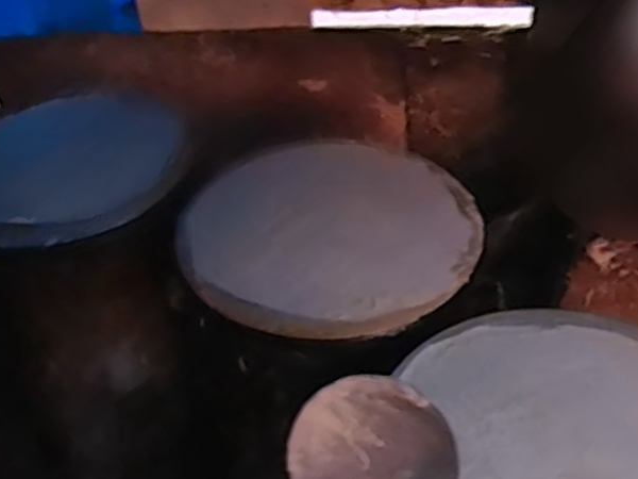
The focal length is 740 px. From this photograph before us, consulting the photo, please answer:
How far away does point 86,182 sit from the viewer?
3.373 ft

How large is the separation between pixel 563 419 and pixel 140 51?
3.259 ft

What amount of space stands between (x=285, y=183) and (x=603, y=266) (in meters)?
0.421

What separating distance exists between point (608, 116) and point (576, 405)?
1.793ft

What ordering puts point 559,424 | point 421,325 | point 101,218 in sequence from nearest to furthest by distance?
point 559,424 < point 421,325 < point 101,218

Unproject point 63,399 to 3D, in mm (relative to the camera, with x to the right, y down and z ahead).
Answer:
(-403, 252, 1152)

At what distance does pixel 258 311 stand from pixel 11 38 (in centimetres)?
82.3

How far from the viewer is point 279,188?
100.4cm

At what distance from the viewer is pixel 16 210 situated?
0.985 metres

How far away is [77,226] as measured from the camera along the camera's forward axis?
3.145 feet

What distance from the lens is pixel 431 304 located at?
0.849 m

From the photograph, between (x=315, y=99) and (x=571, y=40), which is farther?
(x=315, y=99)

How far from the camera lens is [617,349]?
2.463ft

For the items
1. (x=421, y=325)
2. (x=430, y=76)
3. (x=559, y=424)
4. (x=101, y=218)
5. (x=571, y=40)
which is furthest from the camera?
(x=430, y=76)

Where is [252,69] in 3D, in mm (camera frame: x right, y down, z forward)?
(-118, -300, 1310)

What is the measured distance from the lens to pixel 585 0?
106.0cm

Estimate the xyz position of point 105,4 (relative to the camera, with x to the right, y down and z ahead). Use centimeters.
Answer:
(-36.7, -40.4, 126.4)

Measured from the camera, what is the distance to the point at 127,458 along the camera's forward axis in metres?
1.229

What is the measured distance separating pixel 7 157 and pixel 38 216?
0.170 meters

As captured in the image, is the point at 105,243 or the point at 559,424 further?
the point at 105,243

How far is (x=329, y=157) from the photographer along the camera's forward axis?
1049 mm

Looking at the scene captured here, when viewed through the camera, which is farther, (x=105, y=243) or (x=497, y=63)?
(x=497, y=63)

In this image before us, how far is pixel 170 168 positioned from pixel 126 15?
440mm
